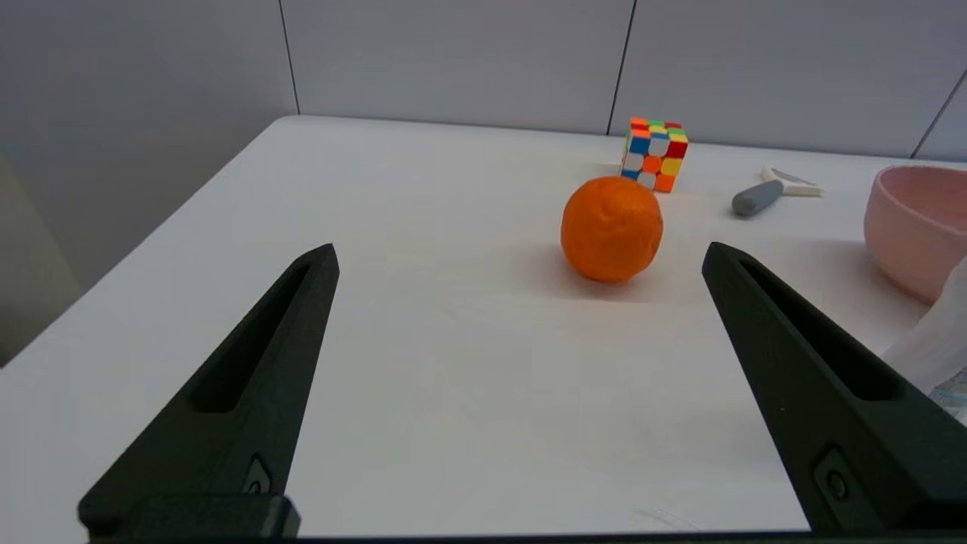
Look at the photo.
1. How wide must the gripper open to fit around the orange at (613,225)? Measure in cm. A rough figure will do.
Side to side, the width of the orange at (613,225) is about 7 centimetres.
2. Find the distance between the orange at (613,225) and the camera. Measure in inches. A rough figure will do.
The depth of the orange at (613,225) is 13 inches.
